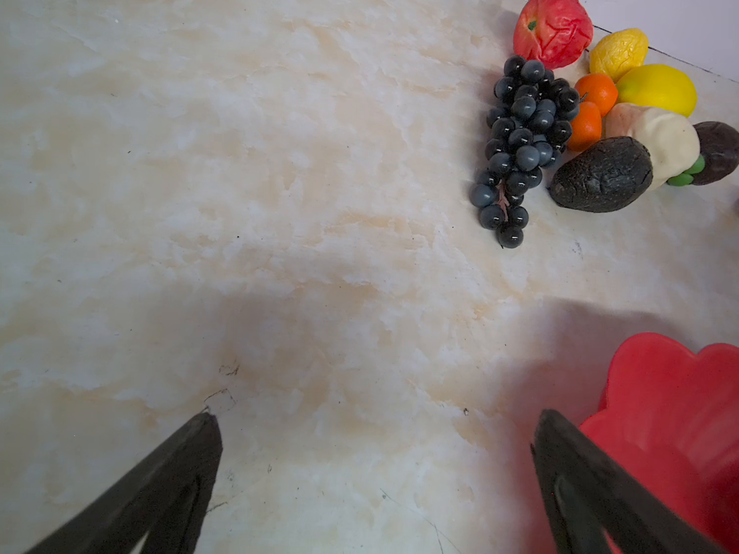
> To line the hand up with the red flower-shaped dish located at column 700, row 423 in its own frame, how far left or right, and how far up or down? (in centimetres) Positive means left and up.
[-22.8, -12.0]
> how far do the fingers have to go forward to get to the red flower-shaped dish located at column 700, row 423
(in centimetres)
9.1
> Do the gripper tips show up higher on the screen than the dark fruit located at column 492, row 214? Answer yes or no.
no
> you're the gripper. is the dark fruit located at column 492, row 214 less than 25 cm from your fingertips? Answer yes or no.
yes
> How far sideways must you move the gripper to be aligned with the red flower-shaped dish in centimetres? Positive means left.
-22.8
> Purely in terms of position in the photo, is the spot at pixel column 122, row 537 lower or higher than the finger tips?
lower
